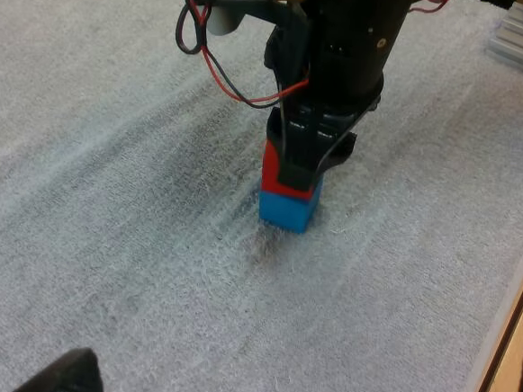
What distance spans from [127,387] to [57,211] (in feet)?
0.535

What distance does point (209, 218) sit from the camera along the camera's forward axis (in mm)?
463

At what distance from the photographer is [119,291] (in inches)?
16.55

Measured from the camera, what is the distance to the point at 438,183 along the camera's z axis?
48.8cm

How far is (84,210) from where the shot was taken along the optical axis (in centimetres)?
46.3

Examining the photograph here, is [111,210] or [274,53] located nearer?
[274,53]

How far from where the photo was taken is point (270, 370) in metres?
0.386

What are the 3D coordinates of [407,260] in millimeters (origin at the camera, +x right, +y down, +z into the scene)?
(118, 53, 440)

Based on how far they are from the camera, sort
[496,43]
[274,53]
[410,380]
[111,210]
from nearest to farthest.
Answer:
[274,53], [410,380], [111,210], [496,43]

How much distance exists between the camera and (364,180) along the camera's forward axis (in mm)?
490

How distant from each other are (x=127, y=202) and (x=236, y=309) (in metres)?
0.136

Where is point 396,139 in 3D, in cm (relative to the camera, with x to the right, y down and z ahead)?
(12.9, -5.4, 52.0)

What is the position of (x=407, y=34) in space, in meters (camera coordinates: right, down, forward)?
(0.164, -0.180, 0.612)

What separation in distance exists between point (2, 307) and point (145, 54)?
11.61 inches

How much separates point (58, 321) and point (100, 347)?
0.126 ft

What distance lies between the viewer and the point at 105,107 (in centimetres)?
53.4

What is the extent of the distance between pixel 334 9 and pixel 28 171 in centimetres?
33.0

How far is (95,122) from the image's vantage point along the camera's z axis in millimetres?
522

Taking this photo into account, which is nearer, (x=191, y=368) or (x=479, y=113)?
(x=191, y=368)

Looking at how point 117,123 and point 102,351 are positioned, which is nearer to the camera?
point 102,351

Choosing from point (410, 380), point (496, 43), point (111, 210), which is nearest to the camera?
point (410, 380)

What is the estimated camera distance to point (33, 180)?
47.9 centimetres

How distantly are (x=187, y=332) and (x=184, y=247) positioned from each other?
0.073 m
